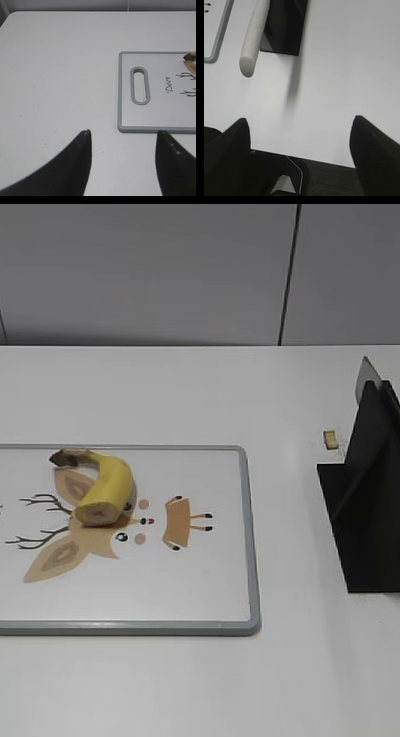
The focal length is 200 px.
To reach the board near <151, 118>, the hand has to go right.
The forward offset of the board near <151, 118> from the gripper's fingertips along the approach axis is 24.2 cm.
Relative to the jaws, the side-to-side position of the grey slot handle near <139, 85> is 3.9 cm right.
The remaining forward travel before the fingers are even with the grey slot handle near <139, 85> is 32.2 cm.
